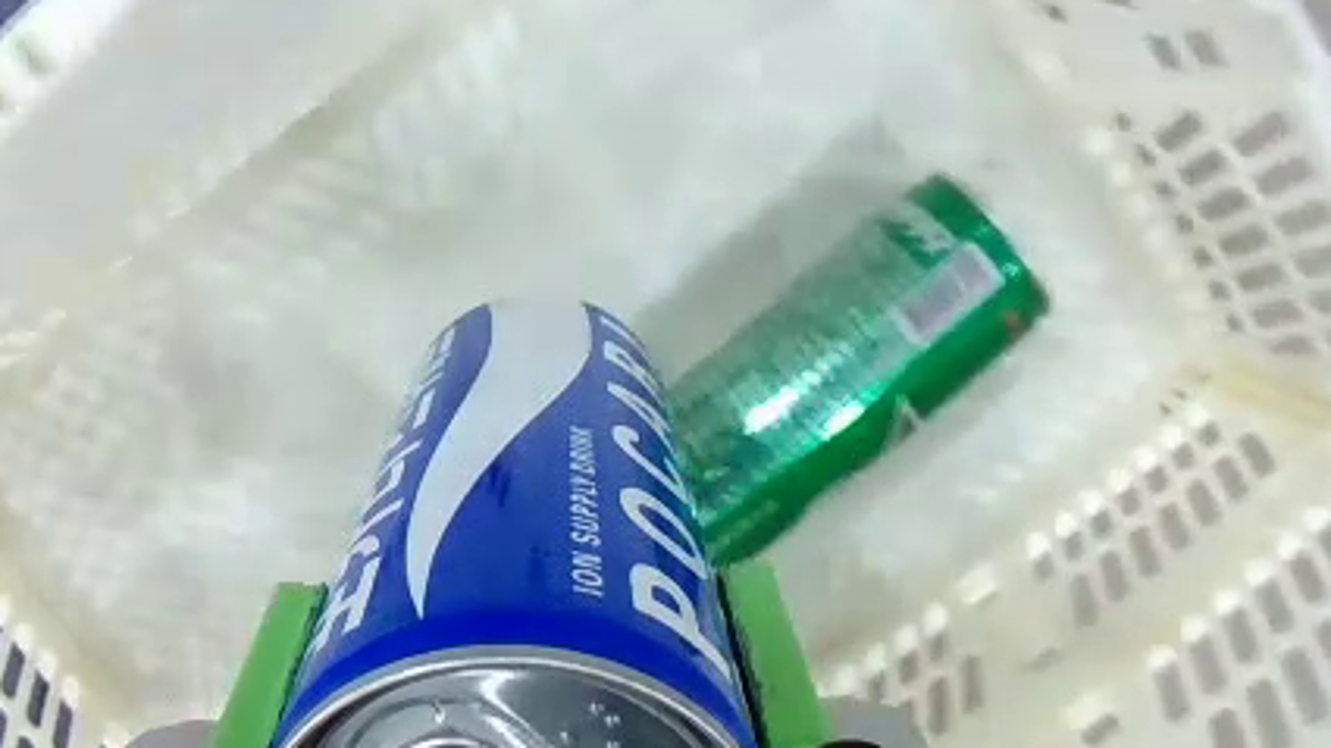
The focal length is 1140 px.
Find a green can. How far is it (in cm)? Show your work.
Position in the image: (916, 305)
Edge pixels: (778, 301), (897, 443)
Size in the image = sqrt((897 - 778)**2 + (443 - 301)**2) = 185 px
Physical size ~ 4.9 cm
Distance = focal length * physical size / size in the image = 1140 * 4.9 / 185 = 30.2 cm
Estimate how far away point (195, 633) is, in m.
0.352
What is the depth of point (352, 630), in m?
0.110
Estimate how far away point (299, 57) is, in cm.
23.2
